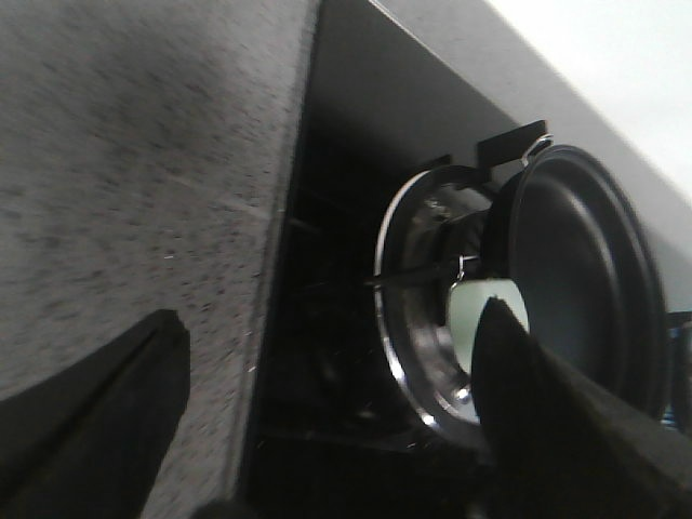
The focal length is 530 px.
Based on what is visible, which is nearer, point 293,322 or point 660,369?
point 293,322

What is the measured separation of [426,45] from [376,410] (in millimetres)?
259

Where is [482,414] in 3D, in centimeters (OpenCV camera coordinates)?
(2.9, 3.8, 11.2)

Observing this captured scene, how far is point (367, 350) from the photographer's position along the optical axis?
0.293m

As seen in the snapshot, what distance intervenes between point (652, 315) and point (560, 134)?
22.6 centimetres

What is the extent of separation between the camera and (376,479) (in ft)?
0.916

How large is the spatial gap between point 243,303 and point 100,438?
0.178 meters

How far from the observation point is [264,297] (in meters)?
0.261

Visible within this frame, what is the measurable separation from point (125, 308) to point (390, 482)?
0.166 meters

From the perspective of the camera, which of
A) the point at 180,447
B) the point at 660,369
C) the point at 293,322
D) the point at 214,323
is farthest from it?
the point at 660,369

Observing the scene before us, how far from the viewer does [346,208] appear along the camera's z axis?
0.306 m

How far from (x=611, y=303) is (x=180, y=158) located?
0.917 ft

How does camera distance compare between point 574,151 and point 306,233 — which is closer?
point 306,233

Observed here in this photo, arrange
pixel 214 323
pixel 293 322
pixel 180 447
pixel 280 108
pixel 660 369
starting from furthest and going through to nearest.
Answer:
1. pixel 660 369
2. pixel 280 108
3. pixel 293 322
4. pixel 214 323
5. pixel 180 447

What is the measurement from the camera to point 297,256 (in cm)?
27.7

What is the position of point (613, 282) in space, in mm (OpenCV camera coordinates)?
(174, 31, 348)

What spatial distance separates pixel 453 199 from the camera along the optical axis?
13.30 inches

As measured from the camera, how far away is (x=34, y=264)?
0.200 meters

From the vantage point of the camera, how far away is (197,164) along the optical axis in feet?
0.830

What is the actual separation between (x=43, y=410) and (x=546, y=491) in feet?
0.249

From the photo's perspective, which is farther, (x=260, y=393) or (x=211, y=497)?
(x=260, y=393)

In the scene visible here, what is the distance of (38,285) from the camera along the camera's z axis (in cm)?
20.0

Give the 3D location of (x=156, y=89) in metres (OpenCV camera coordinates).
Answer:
(-0.088, -0.068, 0.247)
